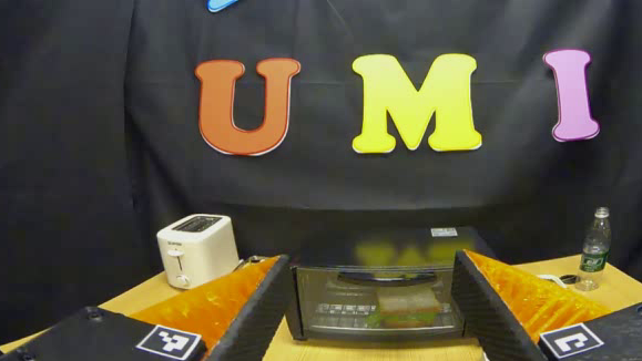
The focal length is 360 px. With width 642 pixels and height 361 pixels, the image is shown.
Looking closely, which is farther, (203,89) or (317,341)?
(203,89)

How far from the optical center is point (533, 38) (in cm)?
79.8

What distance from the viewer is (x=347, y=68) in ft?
3.073

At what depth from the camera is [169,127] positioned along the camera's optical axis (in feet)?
3.299

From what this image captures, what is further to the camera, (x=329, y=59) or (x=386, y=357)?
(x=329, y=59)

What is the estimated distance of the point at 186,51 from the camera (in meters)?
1.003

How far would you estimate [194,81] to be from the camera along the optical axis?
3.349 feet

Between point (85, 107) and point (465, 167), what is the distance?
108.2 cm

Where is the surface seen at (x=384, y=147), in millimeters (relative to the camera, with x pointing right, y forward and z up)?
(167, 923, 97)

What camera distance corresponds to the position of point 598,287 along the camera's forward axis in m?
0.580

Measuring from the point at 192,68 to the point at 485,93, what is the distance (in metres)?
0.883

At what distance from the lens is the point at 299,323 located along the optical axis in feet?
1.858

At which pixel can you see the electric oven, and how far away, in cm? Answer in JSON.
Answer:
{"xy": [380, 297], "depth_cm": 54.5}

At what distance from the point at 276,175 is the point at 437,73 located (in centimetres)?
54.1

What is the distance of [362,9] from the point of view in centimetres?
91.6

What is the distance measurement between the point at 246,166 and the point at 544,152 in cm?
83.2

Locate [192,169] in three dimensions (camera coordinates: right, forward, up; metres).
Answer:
(-0.384, 1.016, 0.021)
